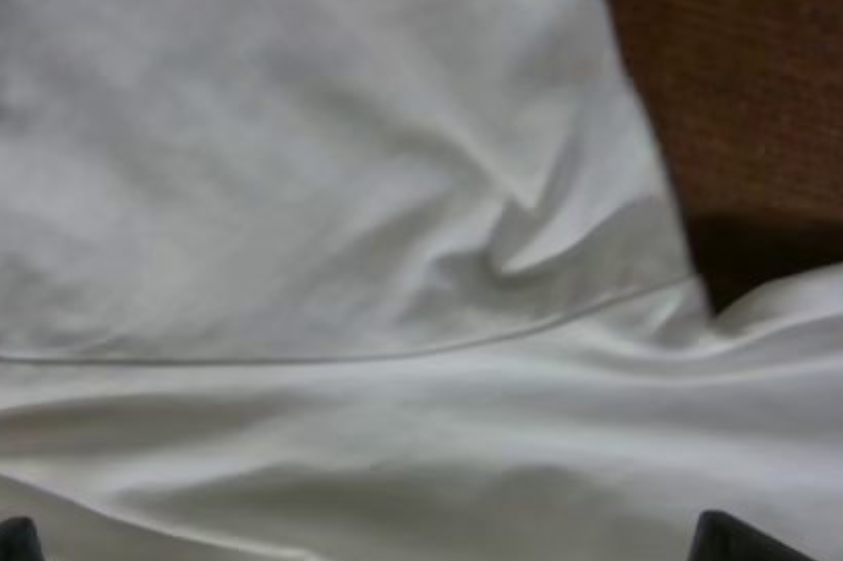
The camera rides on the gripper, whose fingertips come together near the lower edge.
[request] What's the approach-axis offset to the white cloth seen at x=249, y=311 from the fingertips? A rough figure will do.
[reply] 9 centimeters
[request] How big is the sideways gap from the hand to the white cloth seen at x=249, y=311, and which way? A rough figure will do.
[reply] Left 3 centimeters
